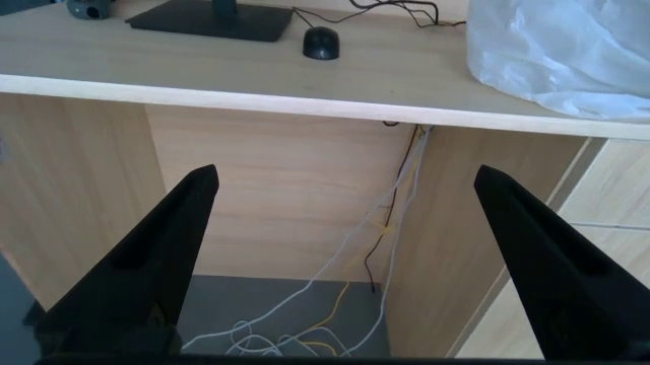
How far away from the viewer does the spot at pixel (340, 209) sit? Answer in a sentence.
Answer:
Measured from the camera, the spot at pixel (340, 209) is 101.6 cm away.
From the camera's point of view, which is nearer: the spot at pixel (79, 115) or the spot at pixel (36, 146)? Answer in a sentence.
Answer:
Measured from the camera, the closer of the spot at pixel (79, 115) and the spot at pixel (36, 146) is the spot at pixel (36, 146).
Estimate depth: the spot at pixel (425, 19). Answer in a sentence.
Answer:
Looking through the camera, the spot at pixel (425, 19) is about 65.2 cm away.
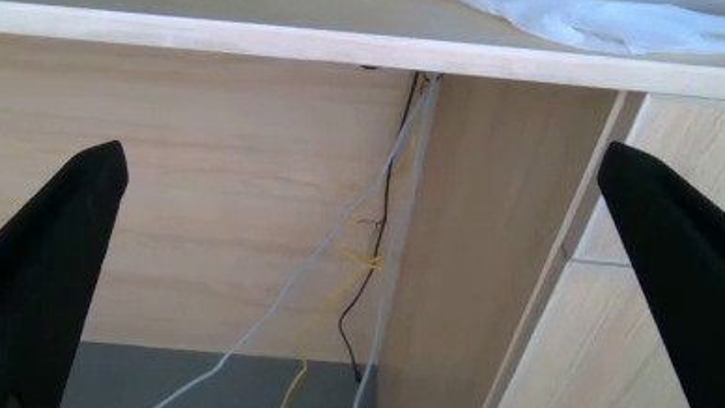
How far away from the viewer does the spot at pixel (423, 214) sit? Answer in a sentence.
Answer:
Measured from the camera, the spot at pixel (423, 214) is 85.7 cm away.
From the camera's point of view, which is nearer: the spot at pixel (671, 246) or the spot at pixel (92, 384)? Answer in a sentence.
Answer:
Measured from the camera, the closer of the spot at pixel (671, 246) and the spot at pixel (92, 384) is the spot at pixel (671, 246).
Estimate depth: the spot at pixel (266, 345). Answer in a sentence.
Answer:
Looking through the camera, the spot at pixel (266, 345) is about 117.8 cm away.
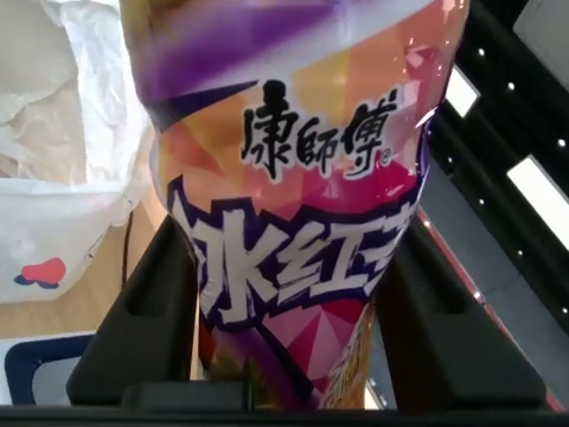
How far away from the viewer does the spot at pixel (366, 208) sit? Answer in a sentence.
Answer:
Measured from the camera, the spot at pixel (366, 208) is 6.9 cm away.
From the camera's point of view, which is nearer: the spot at pixel (520, 88) or the spot at pixel (407, 374)? Answer in a sentence.
Answer:
Measured from the camera, the closer of the spot at pixel (520, 88) and the spot at pixel (407, 374) is the spot at pixel (407, 374).
Estimate depth: the spot at pixel (420, 109). Answer in a sentence.
Answer:
Looking through the camera, the spot at pixel (420, 109) is about 6.5 cm away.
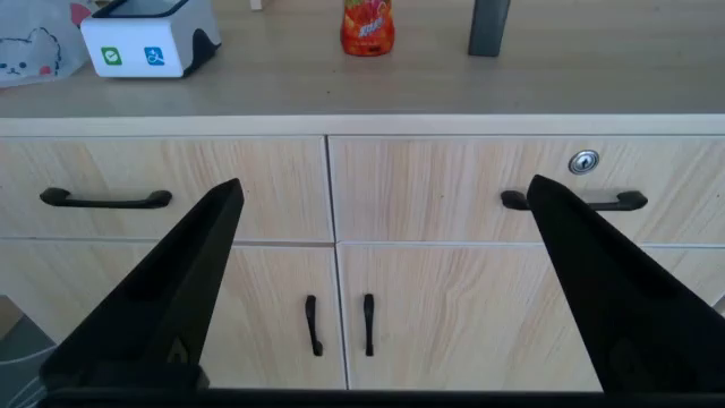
How far away from the viewer does the spot at pixel (531, 358) sit? Answer in a sentence.
Answer:
Measured from the camera, the spot at pixel (531, 358) is 58.9 cm away.
From the camera's point of view, which is nearer: the spot at pixel (504, 53) or the spot at pixel (672, 109)? Answer in a sentence.
Answer:
Measured from the camera, the closer of the spot at pixel (504, 53) and the spot at pixel (672, 109) is the spot at pixel (672, 109).
Estimate depth: the spot at pixel (103, 32). Answer in a sentence.
Answer:
Looking through the camera, the spot at pixel (103, 32) is about 35.3 cm away.
